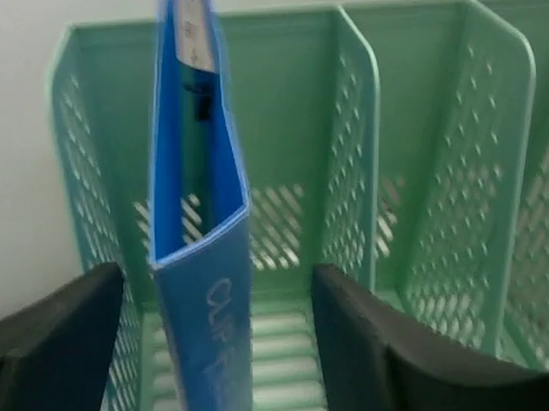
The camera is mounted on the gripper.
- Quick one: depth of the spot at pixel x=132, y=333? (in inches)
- 15.7 in
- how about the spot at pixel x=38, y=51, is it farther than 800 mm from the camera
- No
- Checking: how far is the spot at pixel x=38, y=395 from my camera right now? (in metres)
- 0.086 m
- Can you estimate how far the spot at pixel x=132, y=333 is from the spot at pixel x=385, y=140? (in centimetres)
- 24.4 cm
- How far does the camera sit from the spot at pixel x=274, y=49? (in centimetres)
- 31.8 cm
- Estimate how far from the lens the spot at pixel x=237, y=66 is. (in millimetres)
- 321 mm
